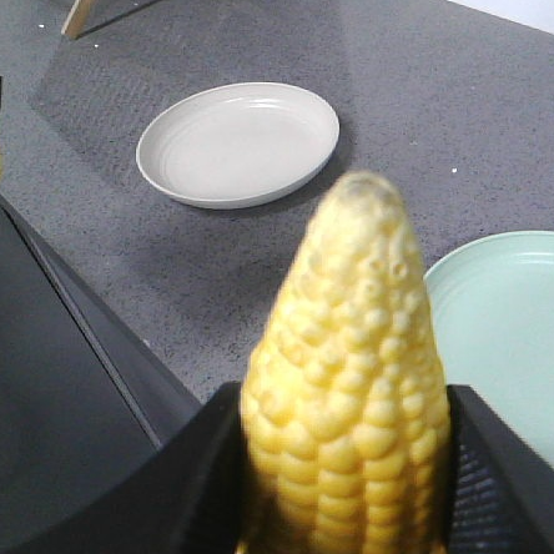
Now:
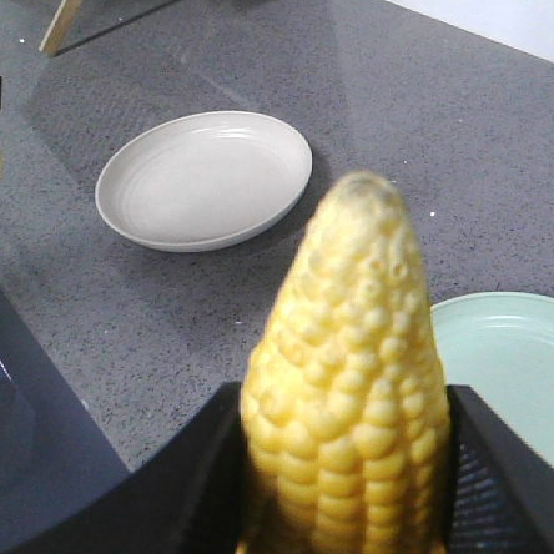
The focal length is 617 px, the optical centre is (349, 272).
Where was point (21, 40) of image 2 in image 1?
[41, 25]
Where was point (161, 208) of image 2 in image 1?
[198, 172]
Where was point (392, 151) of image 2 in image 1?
[411, 117]
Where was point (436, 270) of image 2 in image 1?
[461, 218]
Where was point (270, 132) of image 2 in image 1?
[294, 102]
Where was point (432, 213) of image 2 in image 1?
[454, 170]
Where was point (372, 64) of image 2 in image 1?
[384, 40]
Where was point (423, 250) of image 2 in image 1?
[448, 202]
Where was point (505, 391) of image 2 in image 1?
[535, 316]
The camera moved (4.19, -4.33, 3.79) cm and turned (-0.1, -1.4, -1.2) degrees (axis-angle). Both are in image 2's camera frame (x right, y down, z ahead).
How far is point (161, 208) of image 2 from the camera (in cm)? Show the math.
In image 1: (198, 172)
Lens distortion: small
With the camera's turn undone = (198, 172) rotated by (0.1, 1.4, 1.2) degrees = (216, 168)
Shift in x = 216 - 161 = 55 px
Pixels from centre = 216 - 349 = -133 px
Depth = (focal length * move right - pixels from centre * move ahead) / shift = (617 * 4.19 - (-133) * 3.79) / 55 = (2585.23 - (-504.07)) / 55 = 3089.3 / 55 = 56.2 cm
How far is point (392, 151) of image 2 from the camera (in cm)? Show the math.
In image 1: (411, 117)
Lens distortion: small
With the camera's turn undone = (411, 117) rotated by (0.1, 1.4, 1.2) degrees = (430, 117)
Shift in x = 430 - 392 = 38 px
Pixels from centre = 430 - 349 = 81 px
Depth = (focal length * move right - pixels from centre * move ahead) / shift = (617 * 4.19 - 81 * 3.79) / 38 = (2585.23 - 306.99) / 38 = 2278.24 / 38 = 60.0 cm
